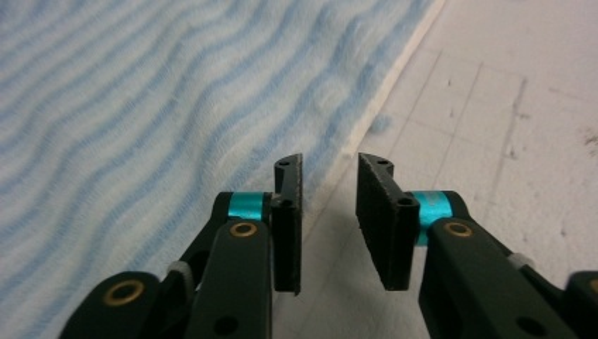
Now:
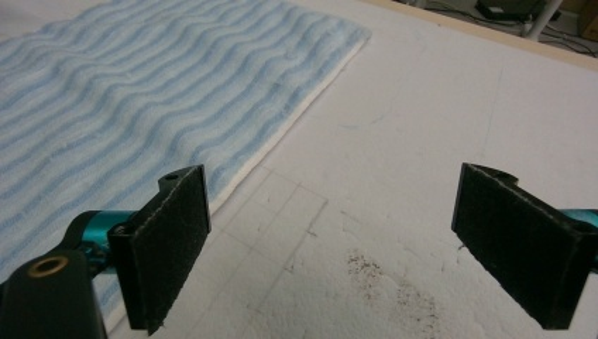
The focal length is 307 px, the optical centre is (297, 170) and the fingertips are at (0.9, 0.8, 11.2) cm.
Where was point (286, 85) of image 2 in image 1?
out of view
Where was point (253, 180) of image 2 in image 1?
[420, 63]
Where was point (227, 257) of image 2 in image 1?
[427, 147]
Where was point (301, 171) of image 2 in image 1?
[477, 50]
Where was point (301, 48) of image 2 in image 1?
out of view
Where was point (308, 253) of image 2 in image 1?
[527, 136]
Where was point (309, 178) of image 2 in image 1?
[491, 57]
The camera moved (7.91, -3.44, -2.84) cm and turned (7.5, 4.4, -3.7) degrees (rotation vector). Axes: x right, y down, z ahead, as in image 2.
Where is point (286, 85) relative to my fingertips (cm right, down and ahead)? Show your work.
In image 1: out of view, so can't triangulate
Estimated depth ≈ 24.6 cm
Right of the camera = (x − centre x) × depth / focal length = (286 − 297) × 24.6 / 307 = -0.9 cm
Down from the camera = (y − centre y) × depth / focal length = (85 − 170) × 24.6 / 307 = -6.8 cm
From the fingertips = (right, down, depth) − fingertips = (-0.9, -6.8, 24.6) − (0.9, 0.8, 11.2) = (-1.8, -7.6, 13.4) cm
If I closed now, would that point be between the fingertips? no
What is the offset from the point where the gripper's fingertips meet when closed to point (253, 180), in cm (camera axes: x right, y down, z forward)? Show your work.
In image 1: (420, 63)
Lens distortion: small
With the camera's turn undone = (420, 63) rotated by (-7.5, -4.4, 3.7) degrees = (395, 115)
Disparity in x = 395 − 253 = 142 px
Pixels from centre = 395 − 297 = 98 px
Depth = (focal length × move right − pixels from centre × move ahead) / disparity = (307 × 7.91 − 98 × (-2.84)) / 142 = (2428.37 − (-278.32)) / 142 = 2706.69 / 142 = 19.1 cm
Right of the camera = (x − centre x) × depth / focal length = (253 − 297) × 19.1 / 307 = -2.7 cm
Down from the camera = (y − centre y) × depth / focal length = (180 − 170) × 19.1 / 307 = 0.6 cm
From the fingertips = (right, down, depth) − fingertips = (-2.7, 0.6, 19.1) − (0.9, 0.8, 11.2) = (-3.6, -0.2, 7.9) cm
If I closed now, would that point be between the fingertips? no
